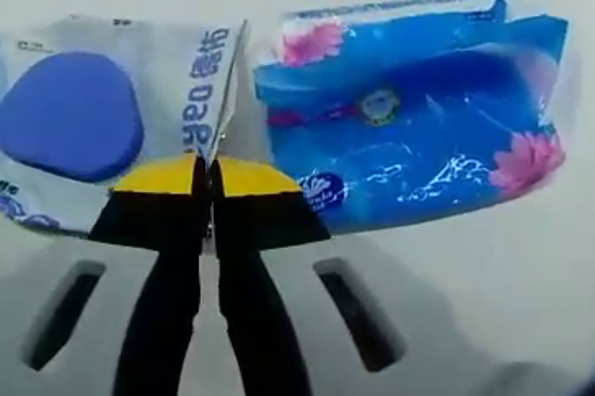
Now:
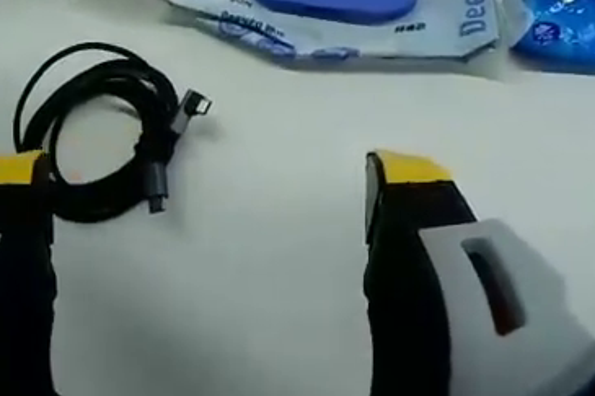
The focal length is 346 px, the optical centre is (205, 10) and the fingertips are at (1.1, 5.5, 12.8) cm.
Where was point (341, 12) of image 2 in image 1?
[59, 169]
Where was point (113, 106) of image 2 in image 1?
out of view
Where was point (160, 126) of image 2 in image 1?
out of view
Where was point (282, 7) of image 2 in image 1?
[18, 158]
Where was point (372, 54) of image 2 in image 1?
[73, 229]
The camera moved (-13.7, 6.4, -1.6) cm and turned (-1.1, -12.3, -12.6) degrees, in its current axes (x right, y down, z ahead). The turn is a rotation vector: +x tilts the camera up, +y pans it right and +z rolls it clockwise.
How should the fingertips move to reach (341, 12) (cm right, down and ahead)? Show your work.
Match in image 1: (59, 169)
Lens distortion: too large to triangulate
Depth by eye ≈ 18.6 cm
Right of the camera ≈ 7.8 cm
Down from the camera ≈ 0.1 cm
Offset = (right, down, depth) − fingertips = (7.8, 0.1, 18.6) − (1.1, 5.5, 12.8) = (6.7, -5.4, 5.8) cm
Is that point where the fingertips would close? no
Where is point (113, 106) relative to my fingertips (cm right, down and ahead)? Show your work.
Match in image 1: out of view, so can't triangulate
Depth by eye ≈ 20.3 cm
Right of the camera ≈ -5.7 cm
Down from the camera ≈ 6.0 cm
Offset = (right, down, depth) − fingertips = (-5.7, 6.0, 20.3) − (1.1, 5.5, 12.8) = (-6.8, 0.5, 7.5) cm
Is that point where the fingertips would close? no
